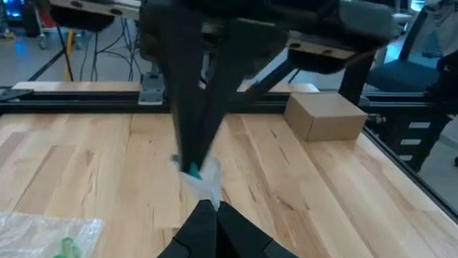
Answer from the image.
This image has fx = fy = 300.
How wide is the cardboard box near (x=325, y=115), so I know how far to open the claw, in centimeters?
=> 15 centimeters.
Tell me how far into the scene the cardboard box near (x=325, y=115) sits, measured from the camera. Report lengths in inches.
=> 21 inches.
